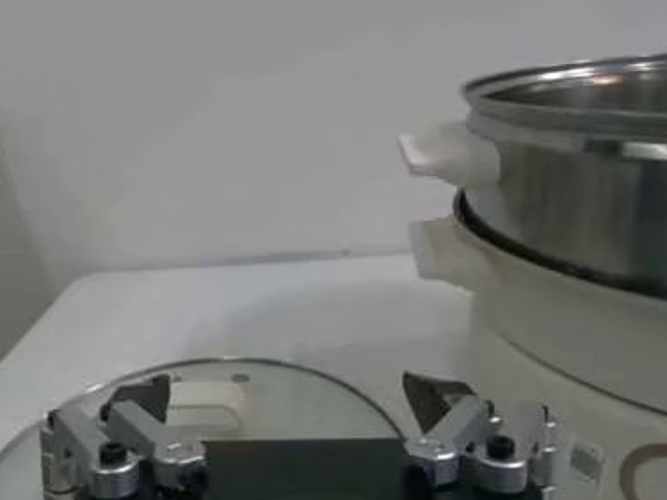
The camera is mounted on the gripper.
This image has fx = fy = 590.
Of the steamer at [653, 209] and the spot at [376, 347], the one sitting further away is the spot at [376, 347].
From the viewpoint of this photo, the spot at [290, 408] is 42.6 cm away.
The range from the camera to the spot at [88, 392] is 45.7 cm.
